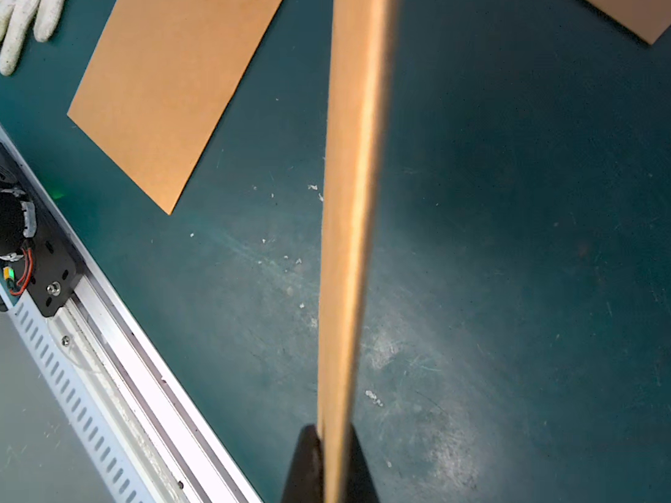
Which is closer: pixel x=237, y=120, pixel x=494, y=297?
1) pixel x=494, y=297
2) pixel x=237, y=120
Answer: 1)
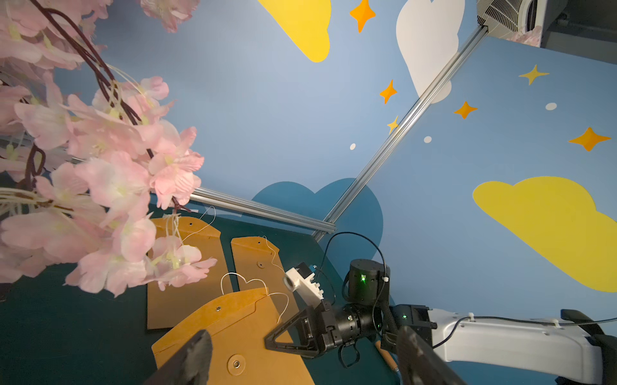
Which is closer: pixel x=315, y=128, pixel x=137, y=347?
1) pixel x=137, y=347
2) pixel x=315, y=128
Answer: 1)
